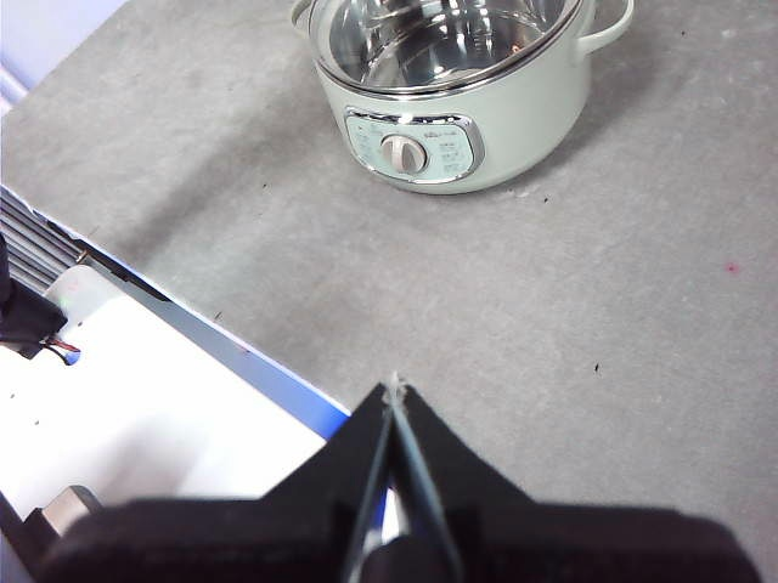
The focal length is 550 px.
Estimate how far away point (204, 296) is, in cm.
53.6
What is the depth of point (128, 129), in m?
0.69
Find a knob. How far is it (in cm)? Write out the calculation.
Position in the image: (404, 152)
Opposite edges: (387, 136), (421, 170)
Span in the image = √((421 − 387)² + (170 − 136)²) = 48 px
True span ≈ 3.9 cm
Distance from the camera = focal length × true span / span in the image = 550 × 3.9 / 48 = 44.7 cm
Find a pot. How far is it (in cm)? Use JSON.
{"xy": [452, 94], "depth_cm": 40.3}
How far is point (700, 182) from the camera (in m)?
0.46
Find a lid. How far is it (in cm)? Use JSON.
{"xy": [379, 45], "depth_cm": 52.3}
